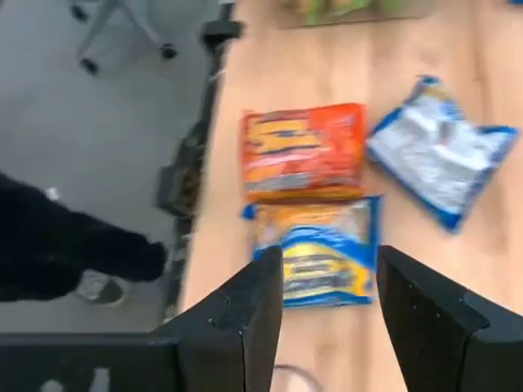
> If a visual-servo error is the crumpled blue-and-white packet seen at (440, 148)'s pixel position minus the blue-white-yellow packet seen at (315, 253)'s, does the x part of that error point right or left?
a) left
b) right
b)
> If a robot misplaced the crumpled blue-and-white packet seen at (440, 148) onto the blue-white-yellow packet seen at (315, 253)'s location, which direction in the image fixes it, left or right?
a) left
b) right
b)
